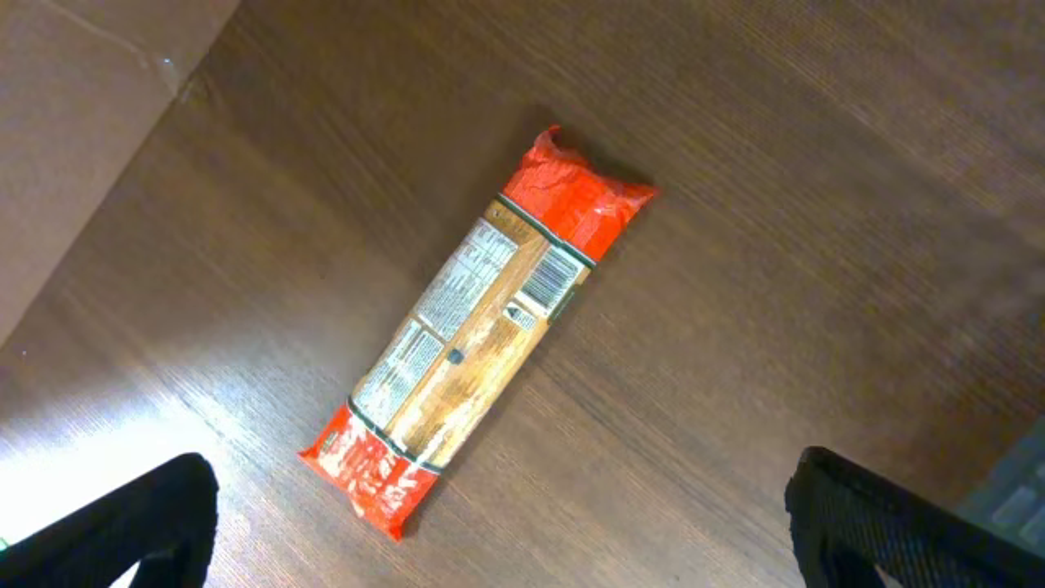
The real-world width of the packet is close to 0.083 m.
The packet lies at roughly 0.357 m from the camera.
